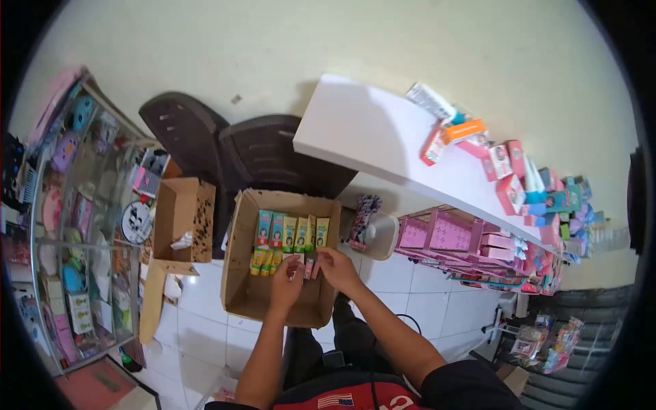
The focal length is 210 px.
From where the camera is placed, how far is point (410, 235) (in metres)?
1.06

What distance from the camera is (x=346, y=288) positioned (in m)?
0.42

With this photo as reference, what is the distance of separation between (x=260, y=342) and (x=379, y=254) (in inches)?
33.55

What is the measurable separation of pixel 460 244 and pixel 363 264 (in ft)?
2.07

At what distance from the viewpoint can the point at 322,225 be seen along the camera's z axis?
34.03 inches

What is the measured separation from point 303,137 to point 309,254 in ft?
1.93

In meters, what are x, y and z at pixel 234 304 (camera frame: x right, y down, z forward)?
(-0.288, 0.338, 0.580)

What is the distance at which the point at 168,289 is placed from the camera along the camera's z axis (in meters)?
0.97

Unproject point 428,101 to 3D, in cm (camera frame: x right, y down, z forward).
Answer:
(18.1, -17.0, 29.9)

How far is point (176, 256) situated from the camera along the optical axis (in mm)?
739

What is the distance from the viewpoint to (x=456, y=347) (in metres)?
1.30

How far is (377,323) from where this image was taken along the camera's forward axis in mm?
357

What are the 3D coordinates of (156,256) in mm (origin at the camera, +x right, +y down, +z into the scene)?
(-660, 222, 618)

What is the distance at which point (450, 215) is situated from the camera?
82.3cm

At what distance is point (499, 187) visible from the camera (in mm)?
296
